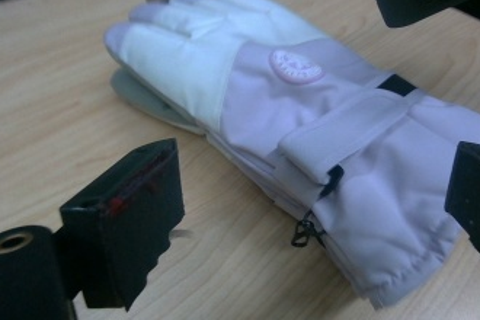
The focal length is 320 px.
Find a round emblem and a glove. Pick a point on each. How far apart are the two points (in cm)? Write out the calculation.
Round emblem: pixel (298, 70), depth: about 16.8 cm
Glove: pixel (339, 136), depth: about 14.3 cm
Gap in the image plane: about 3.9 cm
Depth gap = 16.8 - 14.3 = 2.5 cm
Distance = sqrt(gap in the image plane^2 + depth gap^2) = sqrt(3.9^2 + 2.5^2) = 4.6 cm
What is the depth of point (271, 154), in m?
0.157
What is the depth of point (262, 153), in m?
0.160
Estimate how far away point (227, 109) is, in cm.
17.0
